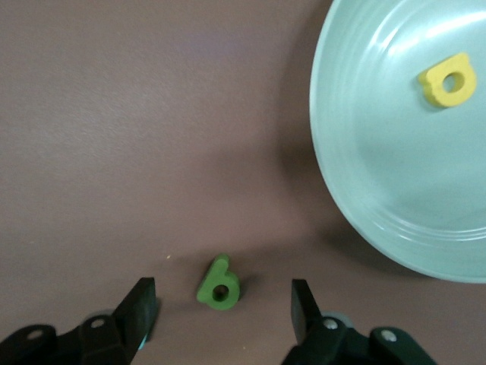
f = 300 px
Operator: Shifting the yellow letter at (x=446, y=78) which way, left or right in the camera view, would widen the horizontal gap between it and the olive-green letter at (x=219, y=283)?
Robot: Right
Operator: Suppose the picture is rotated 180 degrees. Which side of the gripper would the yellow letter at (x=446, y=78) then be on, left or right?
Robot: Left
